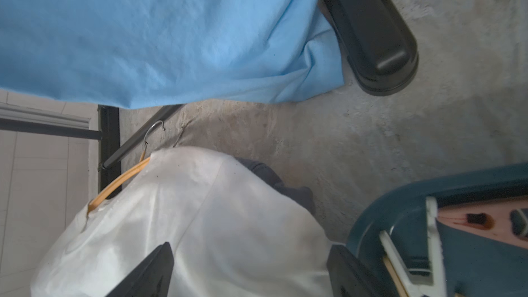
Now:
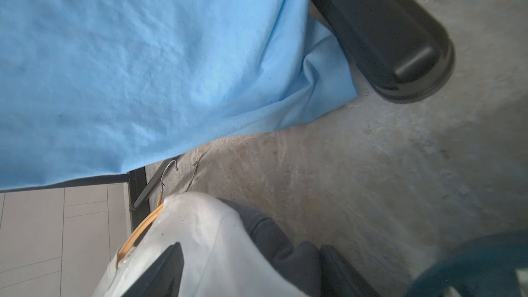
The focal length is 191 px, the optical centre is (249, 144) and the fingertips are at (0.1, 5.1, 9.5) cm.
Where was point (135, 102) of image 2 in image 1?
[151, 45]
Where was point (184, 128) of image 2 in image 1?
[192, 81]
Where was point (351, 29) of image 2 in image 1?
[350, 25]
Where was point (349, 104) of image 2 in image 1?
[336, 90]
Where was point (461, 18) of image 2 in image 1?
[427, 37]
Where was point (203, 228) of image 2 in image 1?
[202, 170]
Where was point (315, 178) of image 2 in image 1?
[297, 149]
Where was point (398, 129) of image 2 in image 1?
[369, 115]
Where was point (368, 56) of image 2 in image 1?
[359, 50]
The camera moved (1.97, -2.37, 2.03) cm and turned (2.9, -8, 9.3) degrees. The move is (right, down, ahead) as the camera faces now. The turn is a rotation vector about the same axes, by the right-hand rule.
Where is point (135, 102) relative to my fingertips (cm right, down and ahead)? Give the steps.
Same point in image 1: (151, 45)
Lens distortion: small
Corrected for the turn = (151, 45) rotated by (-2.9, 8, -9.3) degrees = (172, 76)
Shift in x = 172 - 135 = 37 px
Pixels from centre = 172 - 249 = -77 px
Depth = (focal length * move right - pixels from centre * move ahead) / shift = (191 * 1.97 - (-77) * 2.03) / 37 = (376.27 - (-156.31)) / 37 = 532.58 / 37 = 14.4 cm
Right of the camera: about -8.6 cm
Down from the camera: about -3.0 cm
Offset = (right, down, depth) - fingertips = (-8.6, -3.0, 14.4) - (0.1, 5.1, 9.5) = (-8.7, -8.1, 4.9) cm
Between the fingers? no
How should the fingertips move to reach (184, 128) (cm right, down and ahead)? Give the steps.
Same point in image 1: (192, 81)
Lens distortion: small
Corrected for the turn = (192, 81) rotated by (-2.9, 8, -9.3) degrees = (212, 101)
Shift in x = 212 - 184 = 28 px
Pixels from centre = 212 - 249 = -37 px
Depth = (focal length * move right - pixels from centre * move ahead) / shift = (191 * 1.97 - (-37) * 2.03) / 28 = (376.27 - (-75.11)) / 28 = 451.38 / 28 = 16.1 cm
Right of the camera: about -5.4 cm
Down from the camera: about -1.2 cm
Offset = (right, down, depth) - fingertips = (-5.4, -1.2, 16.1) - (0.1, 5.1, 9.5) = (-5.5, -6.3, 6.6) cm
Between the fingers? no
